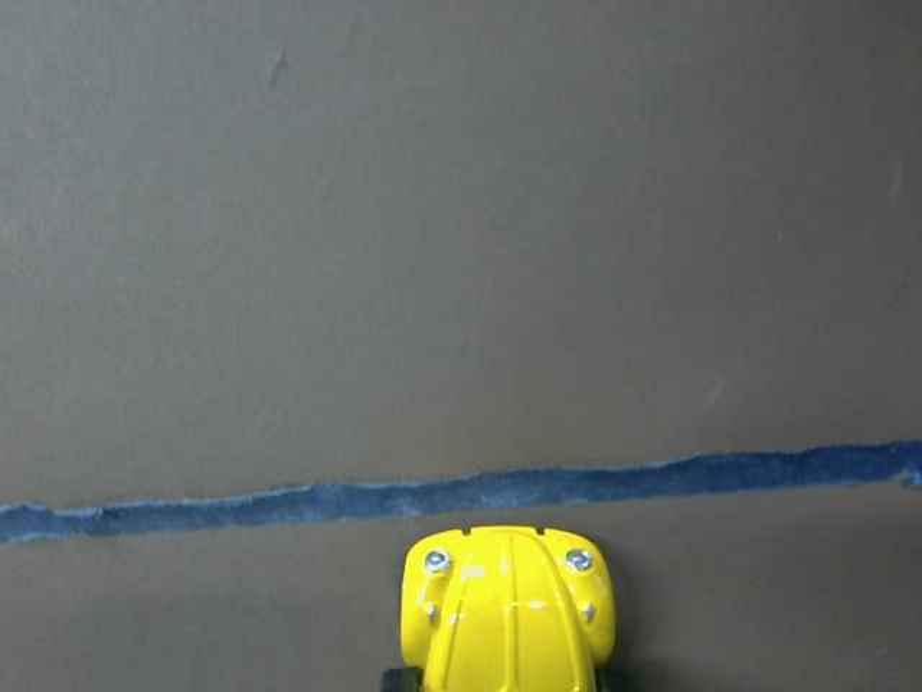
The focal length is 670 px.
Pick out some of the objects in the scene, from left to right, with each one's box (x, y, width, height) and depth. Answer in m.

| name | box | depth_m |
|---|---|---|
| blue tape strip | [0, 441, 922, 101] | 0.166 |
| yellow toy car | [382, 526, 233, 166] | 0.135 |

